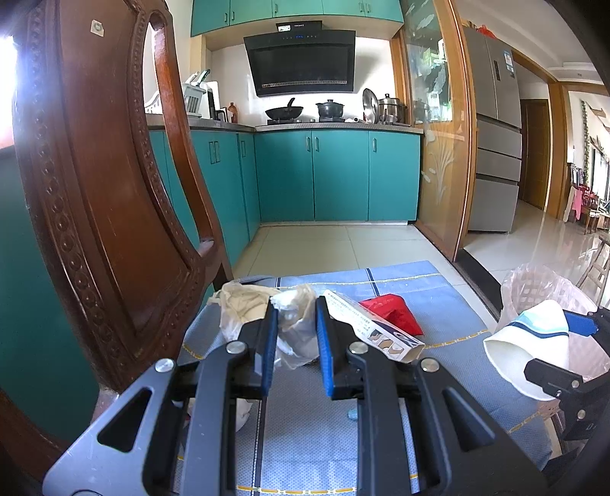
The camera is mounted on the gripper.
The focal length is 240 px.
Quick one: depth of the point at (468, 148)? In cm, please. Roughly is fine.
About 92cm from the camera.
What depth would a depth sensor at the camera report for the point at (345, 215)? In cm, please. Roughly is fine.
176cm or so.
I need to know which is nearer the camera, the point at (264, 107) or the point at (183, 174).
The point at (183, 174), I think.
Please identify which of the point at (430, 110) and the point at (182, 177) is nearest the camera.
The point at (182, 177) is closest.
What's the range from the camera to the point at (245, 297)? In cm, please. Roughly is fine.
Around 12cm.
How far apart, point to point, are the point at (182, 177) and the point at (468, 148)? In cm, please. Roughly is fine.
It's about 132cm.
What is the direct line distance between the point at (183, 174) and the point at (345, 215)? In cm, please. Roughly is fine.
It comes to 156cm.
